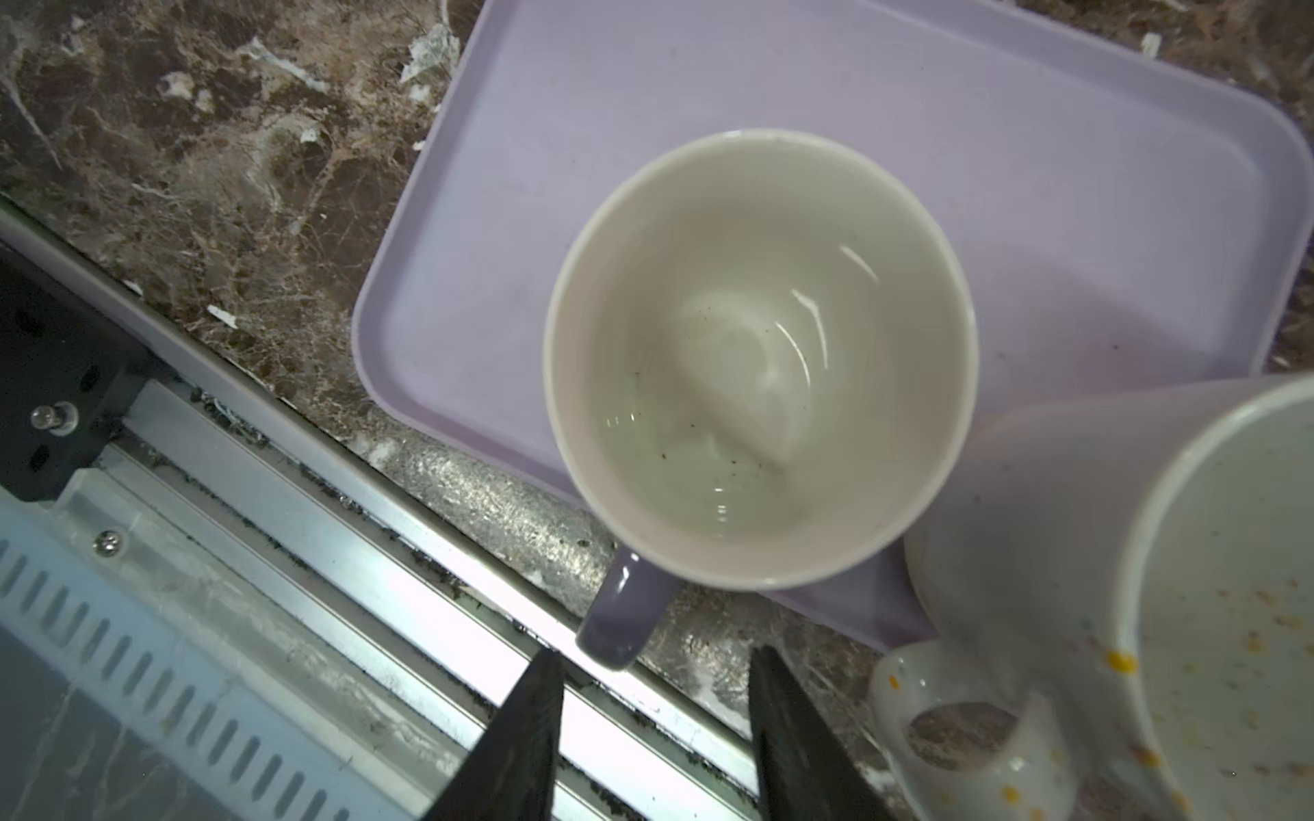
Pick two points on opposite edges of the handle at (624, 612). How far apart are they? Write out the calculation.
True size ≈ 1.5 cm
Edges: (596, 595), (653, 629)
Apparent size = √((653 − 596)² + (629 − 595)²) = 66 px
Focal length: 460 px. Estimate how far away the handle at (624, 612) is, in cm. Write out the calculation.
Distance = focal length × true size / apparent size = 460 × 1.5 / 66 = 10.5 cm
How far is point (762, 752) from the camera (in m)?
0.08
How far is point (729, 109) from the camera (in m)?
0.18
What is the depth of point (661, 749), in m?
0.18
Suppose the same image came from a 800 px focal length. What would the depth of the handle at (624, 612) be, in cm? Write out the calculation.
Distance = focal length × true size / apparent size = 800 × 1.5 / 66 = 18.2 cm
